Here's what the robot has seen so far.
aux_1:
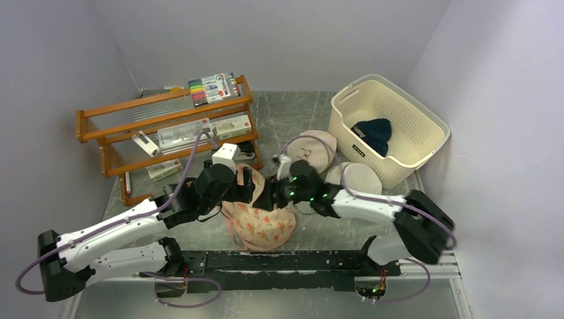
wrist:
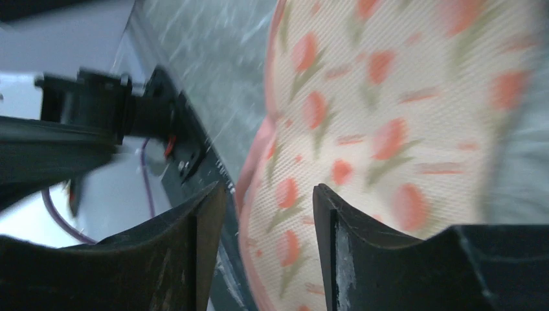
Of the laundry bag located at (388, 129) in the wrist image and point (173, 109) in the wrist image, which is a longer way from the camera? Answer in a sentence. My answer is point (173, 109) in the wrist image.
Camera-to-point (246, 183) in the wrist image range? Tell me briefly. Approximately 30.1 cm.
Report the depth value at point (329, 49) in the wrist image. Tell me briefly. 21.3 cm, roughly.
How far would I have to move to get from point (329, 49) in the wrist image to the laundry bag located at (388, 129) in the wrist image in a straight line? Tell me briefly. About 7.5 cm.
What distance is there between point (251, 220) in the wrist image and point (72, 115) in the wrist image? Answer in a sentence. That's roughly 22.9 cm.
